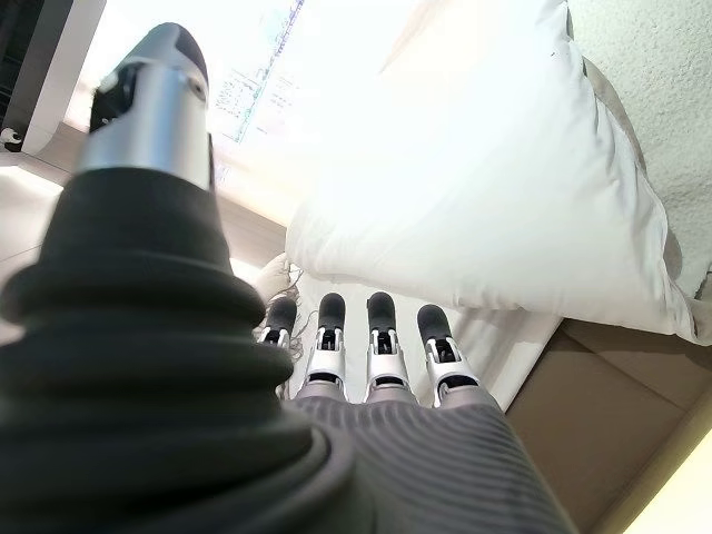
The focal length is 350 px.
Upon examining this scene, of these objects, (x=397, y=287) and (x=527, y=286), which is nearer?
(x=527, y=286)

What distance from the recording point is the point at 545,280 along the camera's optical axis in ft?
1.468

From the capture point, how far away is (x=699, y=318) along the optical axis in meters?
0.385

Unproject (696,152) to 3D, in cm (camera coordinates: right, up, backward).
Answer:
(44.3, 11.1, -42.8)

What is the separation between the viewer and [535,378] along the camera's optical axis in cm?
55.7

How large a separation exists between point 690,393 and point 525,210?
0.287 m

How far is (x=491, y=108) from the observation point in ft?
1.893

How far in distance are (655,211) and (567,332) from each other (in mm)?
221

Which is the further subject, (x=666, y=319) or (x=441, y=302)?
(x=441, y=302)

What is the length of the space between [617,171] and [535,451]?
1.355 ft

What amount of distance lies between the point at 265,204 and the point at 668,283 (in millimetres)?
2684

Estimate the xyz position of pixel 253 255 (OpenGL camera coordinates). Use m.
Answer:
(-0.628, -0.083, -2.733)

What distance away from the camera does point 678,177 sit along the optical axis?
17.06 inches

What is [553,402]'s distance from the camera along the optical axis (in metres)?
0.529

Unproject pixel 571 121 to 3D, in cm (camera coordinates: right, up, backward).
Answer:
(30.7, 15.8, -45.4)

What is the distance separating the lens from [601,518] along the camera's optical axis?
0.451m

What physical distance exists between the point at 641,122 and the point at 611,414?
38.7 centimetres

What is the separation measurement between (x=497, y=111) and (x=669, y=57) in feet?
0.662

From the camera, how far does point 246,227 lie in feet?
9.187

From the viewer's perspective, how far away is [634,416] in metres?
0.455
